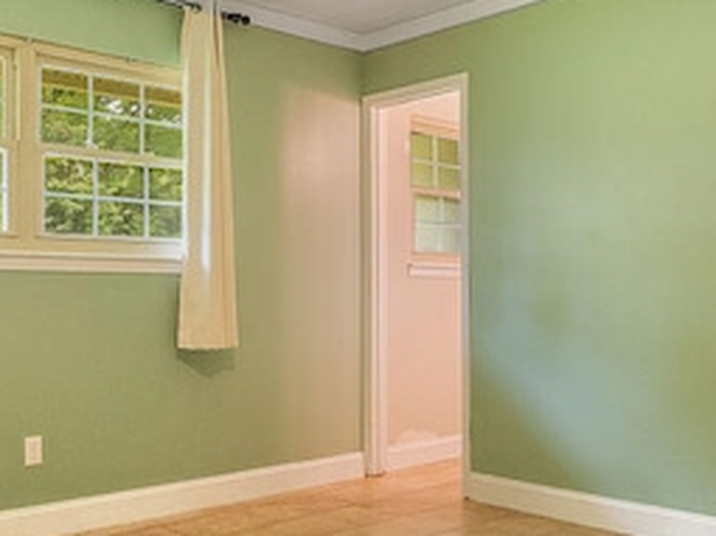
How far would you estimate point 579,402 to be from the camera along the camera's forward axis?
397 cm

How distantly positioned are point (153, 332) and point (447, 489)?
72.9 inches

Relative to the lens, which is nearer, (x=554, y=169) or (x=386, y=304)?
(x=554, y=169)

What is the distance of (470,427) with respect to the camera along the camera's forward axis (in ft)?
14.5

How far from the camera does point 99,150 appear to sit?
385 cm

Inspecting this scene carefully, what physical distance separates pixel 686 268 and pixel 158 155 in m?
2.54

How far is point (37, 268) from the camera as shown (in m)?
3.60

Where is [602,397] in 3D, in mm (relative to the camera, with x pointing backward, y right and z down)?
(-3895, 1125, 604)

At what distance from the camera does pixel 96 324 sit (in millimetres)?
3793

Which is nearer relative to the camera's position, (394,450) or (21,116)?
(21,116)

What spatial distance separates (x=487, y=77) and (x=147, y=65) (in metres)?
1.77

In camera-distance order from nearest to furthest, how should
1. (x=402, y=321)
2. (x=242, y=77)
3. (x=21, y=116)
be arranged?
(x=21, y=116) < (x=242, y=77) < (x=402, y=321)

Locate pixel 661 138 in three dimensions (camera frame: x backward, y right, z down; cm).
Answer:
(-374, 134, -57)

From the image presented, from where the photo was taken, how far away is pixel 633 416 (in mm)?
3784

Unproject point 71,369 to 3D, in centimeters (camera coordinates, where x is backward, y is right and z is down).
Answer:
(-370, -133, 47)

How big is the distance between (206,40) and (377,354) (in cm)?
207

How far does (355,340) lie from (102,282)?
165 centimetres

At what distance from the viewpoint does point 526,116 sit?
4.22 metres

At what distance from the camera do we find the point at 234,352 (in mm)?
4305

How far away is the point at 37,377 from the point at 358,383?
196 centimetres

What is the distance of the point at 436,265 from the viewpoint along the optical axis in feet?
18.0

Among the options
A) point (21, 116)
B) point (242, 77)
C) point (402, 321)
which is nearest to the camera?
point (21, 116)

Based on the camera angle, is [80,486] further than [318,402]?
No
